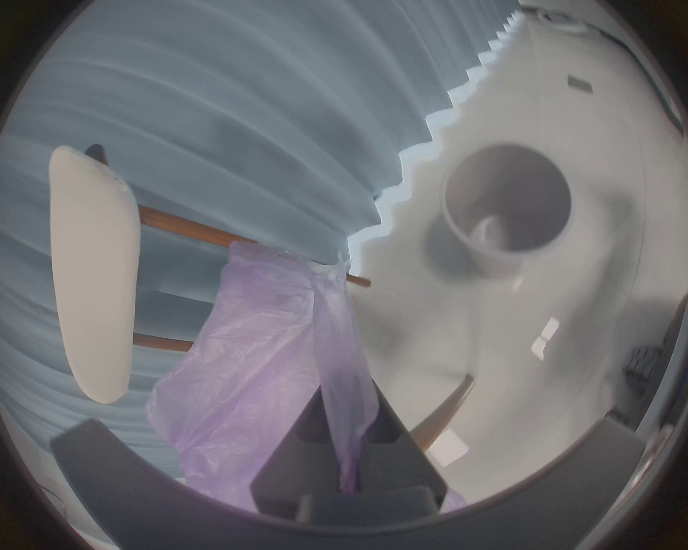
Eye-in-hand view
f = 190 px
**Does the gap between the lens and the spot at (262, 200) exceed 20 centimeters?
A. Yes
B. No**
A

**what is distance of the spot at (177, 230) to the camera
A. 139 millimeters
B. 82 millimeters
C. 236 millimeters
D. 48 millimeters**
C

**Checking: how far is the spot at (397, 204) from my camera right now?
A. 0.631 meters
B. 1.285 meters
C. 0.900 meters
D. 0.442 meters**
A

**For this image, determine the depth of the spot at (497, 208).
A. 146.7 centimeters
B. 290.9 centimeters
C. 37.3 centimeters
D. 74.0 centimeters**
C

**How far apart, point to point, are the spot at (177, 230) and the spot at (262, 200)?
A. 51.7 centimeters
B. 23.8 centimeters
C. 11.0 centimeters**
B

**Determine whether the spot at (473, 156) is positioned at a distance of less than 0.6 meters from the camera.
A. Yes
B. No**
A

